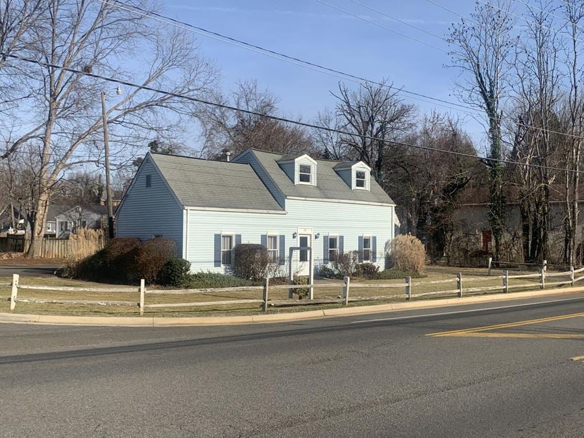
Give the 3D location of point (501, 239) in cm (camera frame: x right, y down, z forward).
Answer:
(1588, 152, 4303)

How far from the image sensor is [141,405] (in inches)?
253

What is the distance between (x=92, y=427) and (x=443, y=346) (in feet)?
22.4

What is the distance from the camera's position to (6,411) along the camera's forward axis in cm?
611

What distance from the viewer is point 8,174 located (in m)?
40.6

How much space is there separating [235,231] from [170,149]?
63.0 ft

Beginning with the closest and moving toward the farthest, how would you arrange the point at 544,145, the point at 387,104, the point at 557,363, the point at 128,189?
the point at 557,363 → the point at 128,189 → the point at 544,145 → the point at 387,104

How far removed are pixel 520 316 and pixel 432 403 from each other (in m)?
9.99

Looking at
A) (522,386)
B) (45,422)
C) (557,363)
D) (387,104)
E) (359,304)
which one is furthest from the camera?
(387,104)

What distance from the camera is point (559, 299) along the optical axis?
21906 mm

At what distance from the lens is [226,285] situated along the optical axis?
2450 cm

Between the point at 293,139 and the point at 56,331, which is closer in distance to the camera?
the point at 56,331

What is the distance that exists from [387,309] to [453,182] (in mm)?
27211

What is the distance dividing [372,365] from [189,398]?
3189 mm

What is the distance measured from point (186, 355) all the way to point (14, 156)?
36.1m

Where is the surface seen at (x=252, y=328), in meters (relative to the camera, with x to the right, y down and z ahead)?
(-0.98, 2.68, 13.91)

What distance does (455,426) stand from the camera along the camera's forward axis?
5.79 meters

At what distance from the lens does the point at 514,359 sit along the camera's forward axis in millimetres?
9141

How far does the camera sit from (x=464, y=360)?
358 inches

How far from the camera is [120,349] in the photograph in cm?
1038

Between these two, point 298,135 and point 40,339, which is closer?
point 40,339

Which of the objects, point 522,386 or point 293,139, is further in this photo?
point 293,139

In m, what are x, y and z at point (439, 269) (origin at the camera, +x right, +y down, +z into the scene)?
(10.10, 3.46, 38.91)
